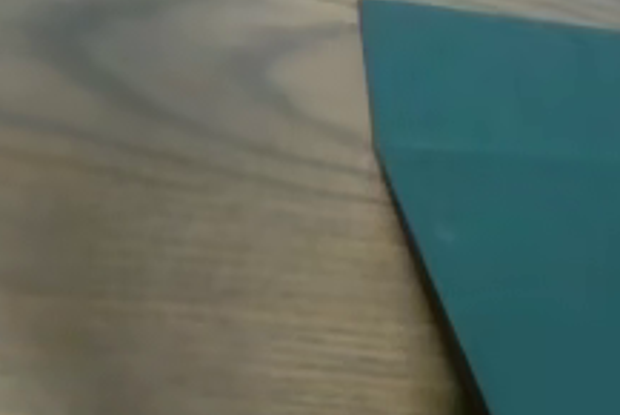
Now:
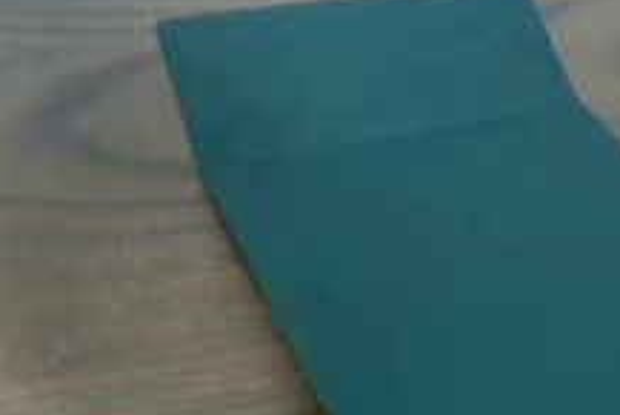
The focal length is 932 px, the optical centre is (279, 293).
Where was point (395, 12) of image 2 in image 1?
[572, 46]
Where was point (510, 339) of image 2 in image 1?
out of view
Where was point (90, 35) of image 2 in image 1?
out of view
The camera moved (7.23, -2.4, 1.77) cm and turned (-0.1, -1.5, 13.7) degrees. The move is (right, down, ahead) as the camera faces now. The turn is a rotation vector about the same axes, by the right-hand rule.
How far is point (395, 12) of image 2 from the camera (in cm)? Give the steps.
Same point in image 1: (572, 46)
Lens distortion: small
Without the rotation = (572, 46) rotated by (0.1, 1.5, -13.7) degrees = (531, -23)
Shift in x = 531 - 395 = 136 px
Pixels from centre = 531 - 279 = 252 px
Depth = (focal length * move right - pixels from centre * move ahead) / shift = (932 * 7.23 - 252 * 1.77) / 136 = (6738.36 - 446.04) / 136 = 6292.32 / 136 = 46.3 cm
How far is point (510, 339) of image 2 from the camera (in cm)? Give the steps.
Same point in image 1: out of view, so can't triangulate
Estimated depth ~ 34.6 cm
